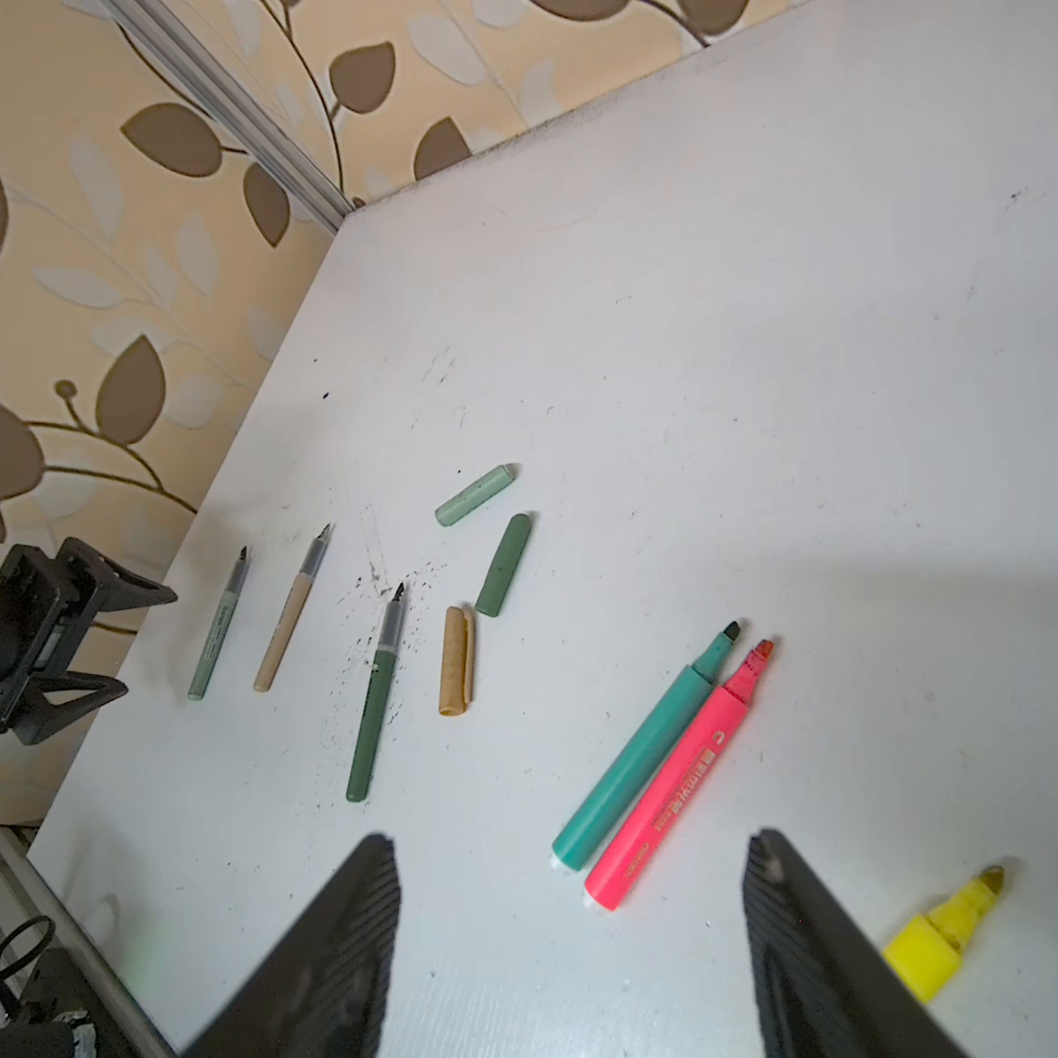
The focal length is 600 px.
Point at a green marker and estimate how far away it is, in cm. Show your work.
Pixel: (653, 741)
Endpoints: (560, 867), (738, 626)
Size in the image = √((738 - 560)² + (867 - 626)²) = 300 px
Real size ≈ 12.2 cm
Depth = focal length · real size / size in the image = 600 · 12.2 / 300 = 24.4 cm
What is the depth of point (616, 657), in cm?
29.3
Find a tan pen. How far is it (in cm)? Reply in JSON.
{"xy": [318, 547], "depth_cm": 46.7}
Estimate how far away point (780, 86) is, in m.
0.41
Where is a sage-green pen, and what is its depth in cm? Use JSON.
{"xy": [240, 569], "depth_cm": 51.9}
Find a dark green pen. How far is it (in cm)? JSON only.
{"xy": [396, 607], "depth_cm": 38.7}
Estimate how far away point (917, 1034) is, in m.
0.06
